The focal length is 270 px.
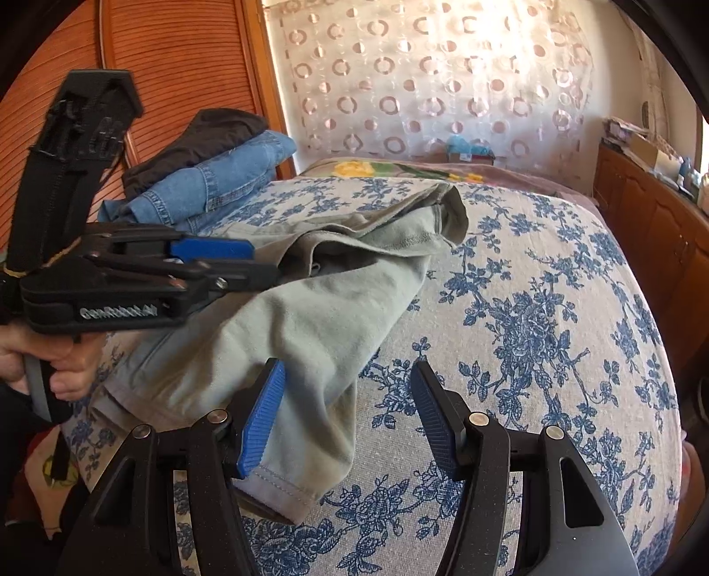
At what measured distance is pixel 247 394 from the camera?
0.087 metres

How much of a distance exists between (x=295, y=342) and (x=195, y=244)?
0.319 feet

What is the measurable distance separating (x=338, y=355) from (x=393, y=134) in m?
2.054

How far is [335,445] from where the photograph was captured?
0.109m

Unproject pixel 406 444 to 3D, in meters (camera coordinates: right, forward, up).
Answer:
(0.028, 0.114, -0.072)

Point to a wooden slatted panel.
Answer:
(177, 66)

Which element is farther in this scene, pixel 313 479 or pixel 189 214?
pixel 189 214

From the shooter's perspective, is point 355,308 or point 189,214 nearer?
point 355,308

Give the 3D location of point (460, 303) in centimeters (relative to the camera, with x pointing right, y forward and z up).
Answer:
(7.7, 17.5, -0.7)

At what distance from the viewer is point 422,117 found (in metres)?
1.587

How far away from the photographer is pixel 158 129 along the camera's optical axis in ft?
2.101

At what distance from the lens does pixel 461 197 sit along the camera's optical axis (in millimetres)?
294

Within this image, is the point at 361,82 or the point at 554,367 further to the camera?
the point at 361,82

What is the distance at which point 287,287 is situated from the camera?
0.475 ft

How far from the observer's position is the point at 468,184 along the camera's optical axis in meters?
0.318

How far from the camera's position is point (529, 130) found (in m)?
1.294

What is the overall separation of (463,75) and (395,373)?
6.607 feet

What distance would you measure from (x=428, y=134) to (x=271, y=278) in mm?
1988

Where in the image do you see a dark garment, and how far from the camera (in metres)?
(208,132), 0.298 metres
